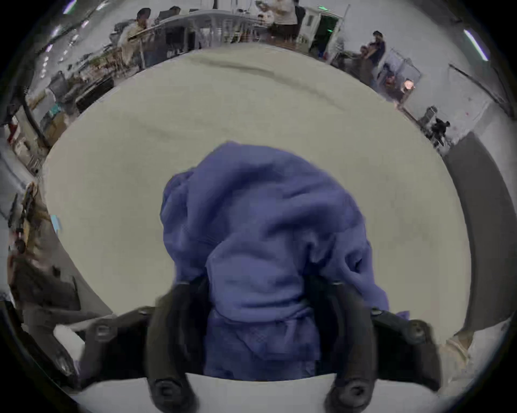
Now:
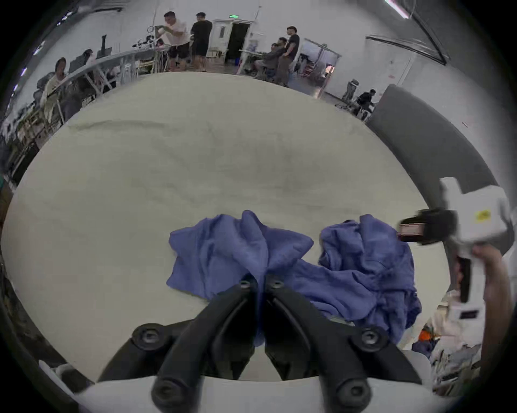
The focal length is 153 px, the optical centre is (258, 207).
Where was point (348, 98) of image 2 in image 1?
[425, 122]
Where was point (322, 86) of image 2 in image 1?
[400, 101]
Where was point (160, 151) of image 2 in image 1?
[361, 138]
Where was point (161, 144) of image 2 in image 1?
[357, 131]
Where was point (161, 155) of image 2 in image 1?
[364, 144]
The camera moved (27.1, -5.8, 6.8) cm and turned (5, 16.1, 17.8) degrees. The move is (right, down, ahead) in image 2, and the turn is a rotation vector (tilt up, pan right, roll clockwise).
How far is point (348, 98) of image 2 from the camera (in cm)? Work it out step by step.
Match in image 1: (425, 122)
Lens distortion: too large to triangulate
Depth by eye ≈ 333.0 cm
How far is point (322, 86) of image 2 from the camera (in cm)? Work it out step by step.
Match in image 1: (400, 101)
Lens distortion: too large to triangulate
Depth by eye ≈ 509.6 cm
